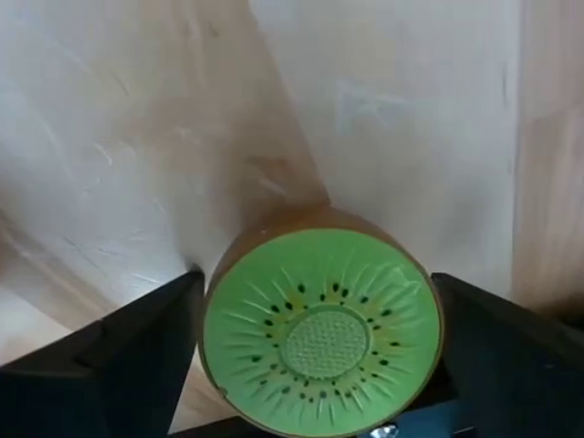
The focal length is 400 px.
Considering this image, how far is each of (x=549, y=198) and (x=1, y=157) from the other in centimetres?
12.8

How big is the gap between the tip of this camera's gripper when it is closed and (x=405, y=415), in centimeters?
6.3

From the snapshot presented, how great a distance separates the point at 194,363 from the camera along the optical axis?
137mm

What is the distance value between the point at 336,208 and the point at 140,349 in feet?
0.17

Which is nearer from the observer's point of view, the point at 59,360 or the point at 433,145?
the point at 59,360

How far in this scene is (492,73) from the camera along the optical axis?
0.08m

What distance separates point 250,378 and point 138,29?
0.220 feet

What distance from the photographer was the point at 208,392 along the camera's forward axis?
15.1 centimetres

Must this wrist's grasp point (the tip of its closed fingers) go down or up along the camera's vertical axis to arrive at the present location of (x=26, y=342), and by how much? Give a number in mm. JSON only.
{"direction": "down", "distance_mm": 18}

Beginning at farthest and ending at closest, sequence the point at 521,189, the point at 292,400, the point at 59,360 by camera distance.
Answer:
the point at 521,189, the point at 292,400, the point at 59,360

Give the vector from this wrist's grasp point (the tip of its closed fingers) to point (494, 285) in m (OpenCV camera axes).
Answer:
(0.057, 0.002, 0.018)

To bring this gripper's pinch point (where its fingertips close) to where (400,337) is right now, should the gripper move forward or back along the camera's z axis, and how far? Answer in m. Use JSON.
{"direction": "back", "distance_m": 0.031}

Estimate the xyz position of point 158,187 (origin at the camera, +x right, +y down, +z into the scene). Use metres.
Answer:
(-0.029, -0.007, 0.087)

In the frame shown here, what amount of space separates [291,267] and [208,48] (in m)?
0.04

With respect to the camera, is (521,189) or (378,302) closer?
(378,302)

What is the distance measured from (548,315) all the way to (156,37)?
15.3cm

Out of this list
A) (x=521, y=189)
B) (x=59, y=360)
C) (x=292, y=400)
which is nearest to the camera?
(x=59, y=360)

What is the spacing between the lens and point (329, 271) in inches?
2.84

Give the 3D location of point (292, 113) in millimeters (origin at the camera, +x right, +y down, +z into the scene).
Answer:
(0, -21, 80)

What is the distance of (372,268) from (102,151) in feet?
0.19

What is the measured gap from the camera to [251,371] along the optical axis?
0.255 ft

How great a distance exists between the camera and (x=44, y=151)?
78mm

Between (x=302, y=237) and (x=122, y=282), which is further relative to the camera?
(x=122, y=282)

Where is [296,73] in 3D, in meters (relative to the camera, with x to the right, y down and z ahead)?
(0.001, -0.027, 0.075)

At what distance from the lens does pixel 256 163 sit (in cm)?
8.6

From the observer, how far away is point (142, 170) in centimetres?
8.4

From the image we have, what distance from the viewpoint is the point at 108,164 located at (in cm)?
8.2
